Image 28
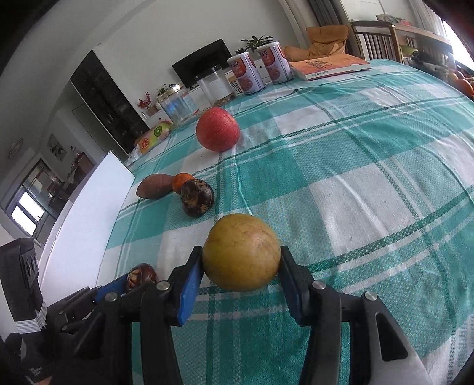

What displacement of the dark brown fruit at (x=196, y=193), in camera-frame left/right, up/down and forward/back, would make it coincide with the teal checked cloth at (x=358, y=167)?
Right 0.162 m, up 0.024 m, back 0.044 m.

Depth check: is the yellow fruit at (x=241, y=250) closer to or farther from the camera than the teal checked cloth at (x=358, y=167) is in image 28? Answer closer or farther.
Closer.

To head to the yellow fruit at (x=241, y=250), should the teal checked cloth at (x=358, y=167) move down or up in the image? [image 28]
Down.

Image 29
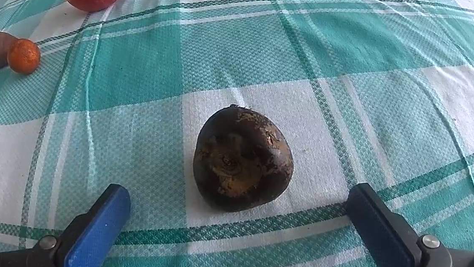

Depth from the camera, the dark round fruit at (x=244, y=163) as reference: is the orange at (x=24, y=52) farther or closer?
Farther.

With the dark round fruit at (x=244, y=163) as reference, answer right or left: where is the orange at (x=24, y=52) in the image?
Left.

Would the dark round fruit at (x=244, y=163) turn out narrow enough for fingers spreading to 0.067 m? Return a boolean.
True

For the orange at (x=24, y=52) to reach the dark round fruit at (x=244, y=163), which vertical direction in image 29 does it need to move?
Down.

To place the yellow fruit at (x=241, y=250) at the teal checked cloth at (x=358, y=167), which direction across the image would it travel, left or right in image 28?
Right.

